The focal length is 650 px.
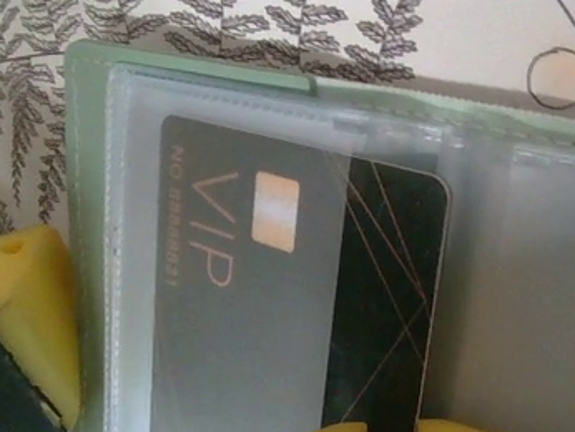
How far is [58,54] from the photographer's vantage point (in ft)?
0.490

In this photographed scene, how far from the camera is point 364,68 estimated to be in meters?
0.098

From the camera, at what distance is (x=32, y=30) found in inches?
6.11

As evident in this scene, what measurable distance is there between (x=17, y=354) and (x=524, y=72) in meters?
0.098

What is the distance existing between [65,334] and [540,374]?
94mm

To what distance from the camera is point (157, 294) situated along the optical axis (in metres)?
0.130

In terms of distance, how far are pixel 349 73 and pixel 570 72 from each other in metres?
0.034

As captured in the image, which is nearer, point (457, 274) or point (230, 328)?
point (457, 274)

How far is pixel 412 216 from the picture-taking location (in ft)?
0.301

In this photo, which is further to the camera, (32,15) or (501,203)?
(32,15)

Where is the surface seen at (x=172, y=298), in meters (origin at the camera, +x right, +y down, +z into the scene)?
(-0.021, 0.015, 0.127)

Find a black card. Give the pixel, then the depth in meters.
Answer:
(248, 304), 0.115 meters

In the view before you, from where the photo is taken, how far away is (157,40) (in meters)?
0.128

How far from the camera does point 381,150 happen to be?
0.310 feet

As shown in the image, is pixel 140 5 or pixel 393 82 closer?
pixel 393 82

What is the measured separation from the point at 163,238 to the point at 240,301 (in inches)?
0.85

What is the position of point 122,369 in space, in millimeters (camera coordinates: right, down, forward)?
(-33, 31, 139)

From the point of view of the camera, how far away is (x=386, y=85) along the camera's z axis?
95 mm
